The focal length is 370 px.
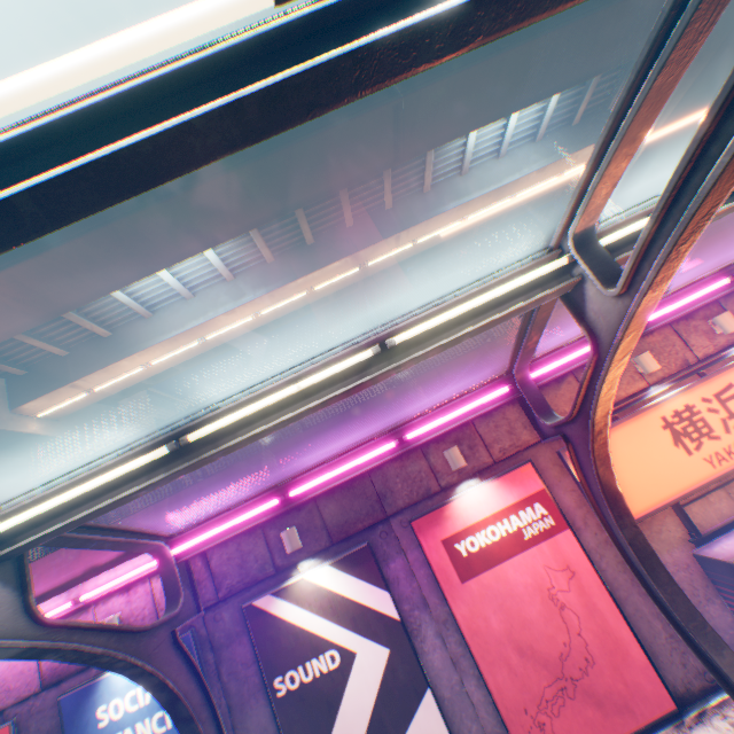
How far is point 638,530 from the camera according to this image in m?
5.61

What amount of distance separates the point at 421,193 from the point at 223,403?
23.9 m

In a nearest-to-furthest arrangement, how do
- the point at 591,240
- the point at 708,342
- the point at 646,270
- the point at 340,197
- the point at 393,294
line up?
the point at 646,270, the point at 591,240, the point at 708,342, the point at 340,197, the point at 393,294

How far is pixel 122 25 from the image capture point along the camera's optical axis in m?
7.46

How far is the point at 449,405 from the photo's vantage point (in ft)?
22.4

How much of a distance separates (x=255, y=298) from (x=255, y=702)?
1199cm

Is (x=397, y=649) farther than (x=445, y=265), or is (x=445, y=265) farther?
(x=445, y=265)

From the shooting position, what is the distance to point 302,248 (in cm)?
1497

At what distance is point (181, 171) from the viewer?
1.50 metres

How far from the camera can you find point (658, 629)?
6410 millimetres

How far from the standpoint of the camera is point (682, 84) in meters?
13.4

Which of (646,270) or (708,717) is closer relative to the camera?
(646,270)

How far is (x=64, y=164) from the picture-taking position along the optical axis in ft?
4.76

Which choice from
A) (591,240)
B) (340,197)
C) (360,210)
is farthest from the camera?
(360,210)

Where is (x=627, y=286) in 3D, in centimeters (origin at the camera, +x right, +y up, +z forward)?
(251, 78, 353)

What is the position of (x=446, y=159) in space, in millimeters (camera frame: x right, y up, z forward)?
(3183, 8267, 14656)

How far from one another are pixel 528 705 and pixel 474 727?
990mm

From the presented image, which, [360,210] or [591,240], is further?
[360,210]

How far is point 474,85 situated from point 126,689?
16.0 m

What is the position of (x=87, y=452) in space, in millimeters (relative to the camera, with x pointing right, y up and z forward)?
(-13768, -4212, 18094)

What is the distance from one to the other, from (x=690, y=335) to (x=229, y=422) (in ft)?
30.6

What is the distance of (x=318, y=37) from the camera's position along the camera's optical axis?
1.54m

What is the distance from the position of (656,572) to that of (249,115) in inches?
291
